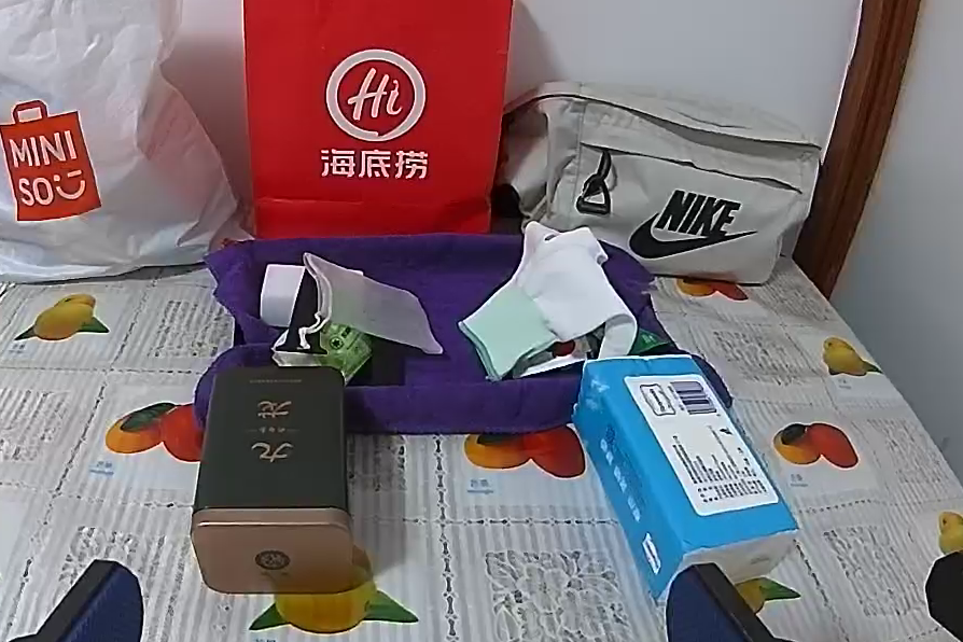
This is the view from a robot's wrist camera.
4 centimetres of clearance, enough for the dark green tin?
=> no
Which one is less deep in the scene, the blue tissue pack or the purple towel?
=> the blue tissue pack
How far does the grey Nike bag near [674, 184] lie from the point of view of this shot? A rough figure will do. Spell it out.
=> fifty-eight centimetres
What is the depth value of the red paper bag near [377, 97]? A rough figure will do. Spell it out.
=> fifty-four centimetres
Work out how far the small green packet near [346, 345] is from the grey Nike bag near [674, 184]. A rough figure will do. Spell it out.
=> thirty-seven centimetres
